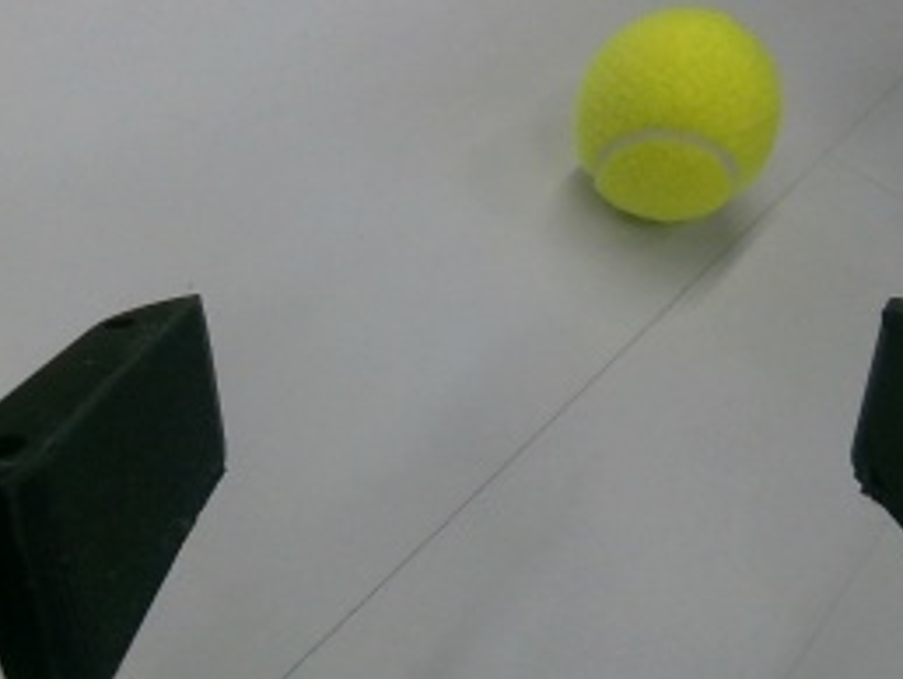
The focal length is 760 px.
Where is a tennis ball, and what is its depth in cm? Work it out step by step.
Pixel: (677, 103)
Endpoints: (579, 115), (778, 115)
Size in the image = 778 − 579 = 199 px
Physical size ≈ 6.2 cm
Depth = focal length × physical size / size in the image = 760 × 6.2 / 199 = 23.7 cm
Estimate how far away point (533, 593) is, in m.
0.198
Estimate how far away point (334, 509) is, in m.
0.204
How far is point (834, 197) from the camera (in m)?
0.292
